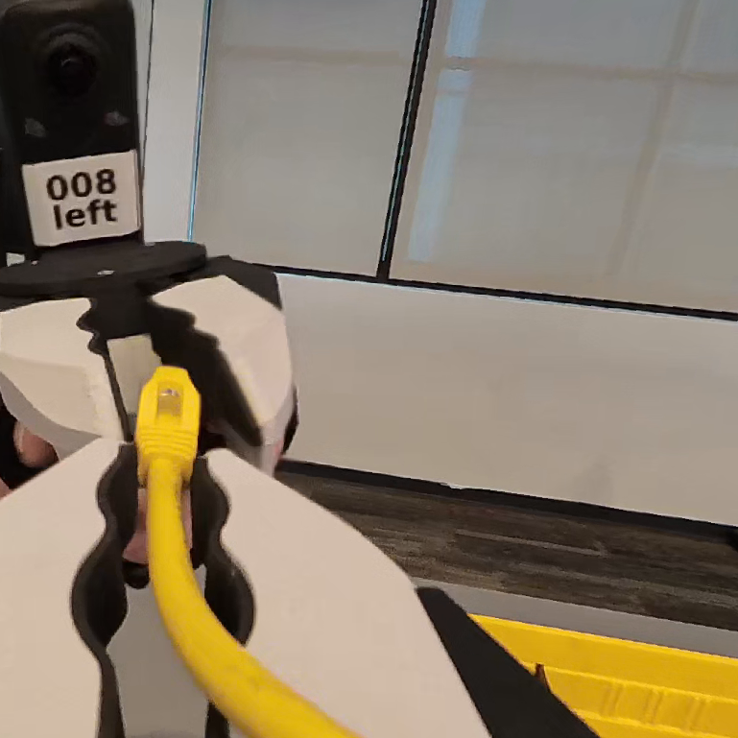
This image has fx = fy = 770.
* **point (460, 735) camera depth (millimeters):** 75
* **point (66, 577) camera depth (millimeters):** 87
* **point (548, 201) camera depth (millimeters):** 2953
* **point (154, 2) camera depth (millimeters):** 2694
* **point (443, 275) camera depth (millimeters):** 2976
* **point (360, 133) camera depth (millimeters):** 2872
